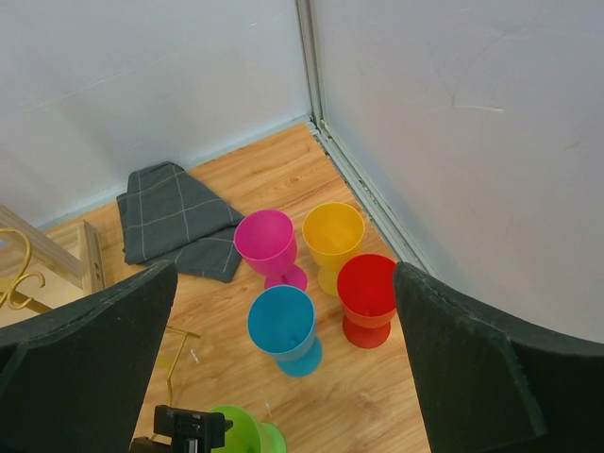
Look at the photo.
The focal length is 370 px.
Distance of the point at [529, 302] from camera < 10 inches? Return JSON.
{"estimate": false}
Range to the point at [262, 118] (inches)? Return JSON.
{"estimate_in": 33.5}
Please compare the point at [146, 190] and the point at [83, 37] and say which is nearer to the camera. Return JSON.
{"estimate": "point at [83, 37]"}
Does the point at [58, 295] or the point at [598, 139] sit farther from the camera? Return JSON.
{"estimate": "point at [58, 295]"}
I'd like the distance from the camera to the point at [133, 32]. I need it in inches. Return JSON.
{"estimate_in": 24.2}
